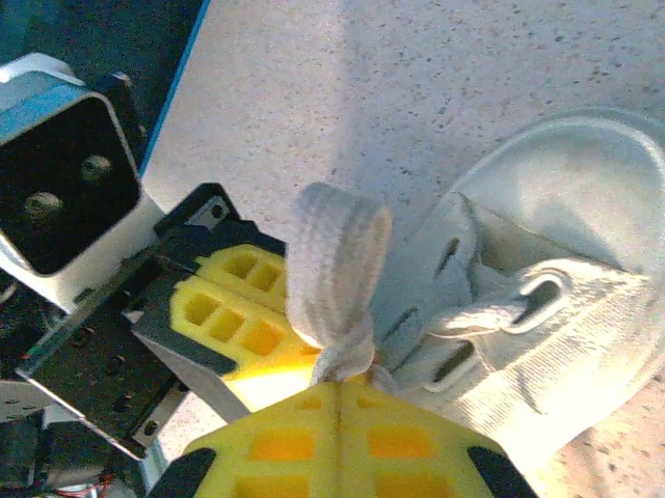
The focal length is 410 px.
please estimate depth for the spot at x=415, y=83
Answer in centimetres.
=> 24.8
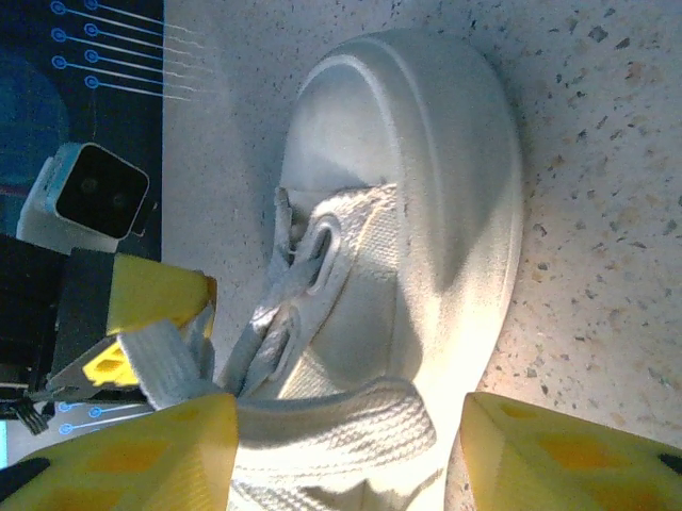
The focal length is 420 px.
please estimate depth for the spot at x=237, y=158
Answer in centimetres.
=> 33.8
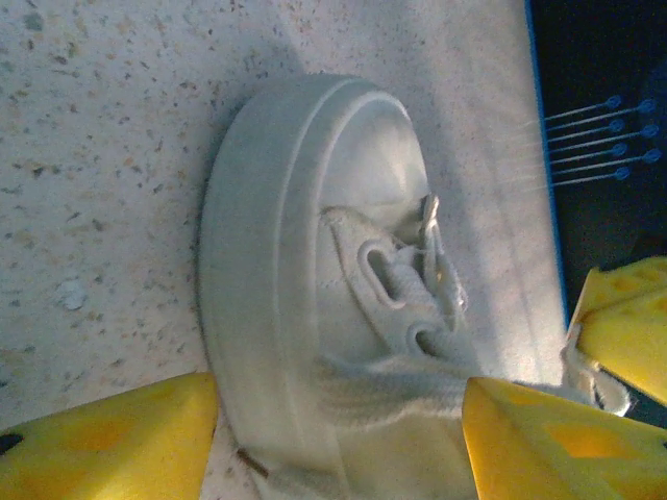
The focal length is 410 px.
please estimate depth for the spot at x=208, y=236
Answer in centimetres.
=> 13.0
